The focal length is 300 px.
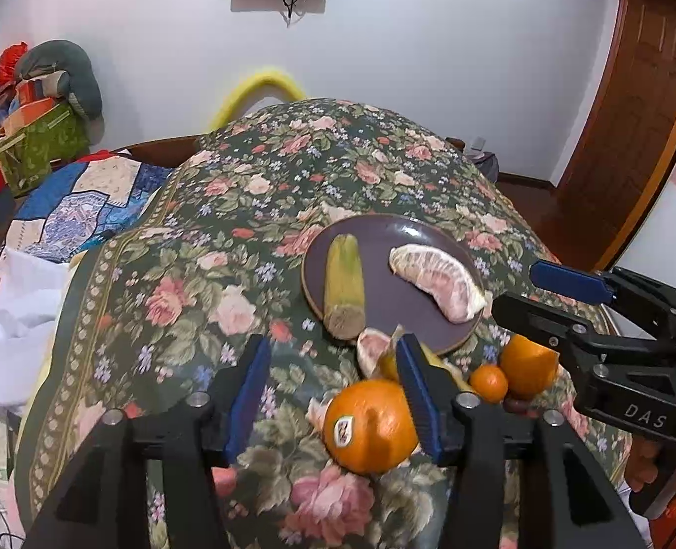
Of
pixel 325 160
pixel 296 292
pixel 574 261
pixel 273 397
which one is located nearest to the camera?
pixel 273 397

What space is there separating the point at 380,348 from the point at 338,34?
1413mm

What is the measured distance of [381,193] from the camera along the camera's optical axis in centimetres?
47.1

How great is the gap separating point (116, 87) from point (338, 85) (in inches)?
44.37

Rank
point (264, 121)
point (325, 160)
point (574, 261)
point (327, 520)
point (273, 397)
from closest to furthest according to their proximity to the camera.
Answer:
point (327, 520) < point (273, 397) < point (325, 160) < point (264, 121) < point (574, 261)

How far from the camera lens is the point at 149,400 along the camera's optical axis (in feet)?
0.61

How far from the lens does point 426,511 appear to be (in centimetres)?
16.2

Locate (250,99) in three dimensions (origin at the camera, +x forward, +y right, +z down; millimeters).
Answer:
(1217, -413, -819)

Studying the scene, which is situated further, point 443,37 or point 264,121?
point 443,37

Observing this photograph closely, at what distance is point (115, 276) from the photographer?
27.9 cm

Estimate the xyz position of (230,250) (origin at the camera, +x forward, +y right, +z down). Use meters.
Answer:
(0.322, -0.119, -0.026)

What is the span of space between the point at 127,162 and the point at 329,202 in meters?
0.72

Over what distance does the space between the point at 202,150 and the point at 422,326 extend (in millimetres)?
573

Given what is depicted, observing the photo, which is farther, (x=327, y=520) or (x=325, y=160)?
(x=325, y=160)

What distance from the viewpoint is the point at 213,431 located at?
0.07 metres

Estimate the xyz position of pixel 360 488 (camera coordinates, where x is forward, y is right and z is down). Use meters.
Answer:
(0.173, 0.016, 0.149)

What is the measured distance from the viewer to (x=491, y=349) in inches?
10.71

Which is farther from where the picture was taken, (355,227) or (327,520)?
(355,227)

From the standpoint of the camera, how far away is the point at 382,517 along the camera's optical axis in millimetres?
158

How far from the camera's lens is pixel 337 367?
0.25 meters

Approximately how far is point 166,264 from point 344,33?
135.4 cm

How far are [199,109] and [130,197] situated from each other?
0.81 meters

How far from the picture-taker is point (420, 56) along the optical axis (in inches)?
46.60
